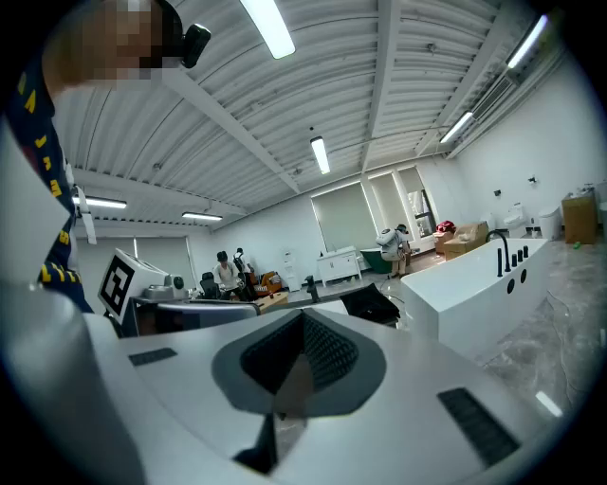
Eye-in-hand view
deeper of the point at 366,233 and the point at 232,241: point at 232,241
the point at 211,120 depth estimate (cm): 127
the point at 311,223 camera depth (cm): 419
the point at 407,272 distance to camera (cm): 272
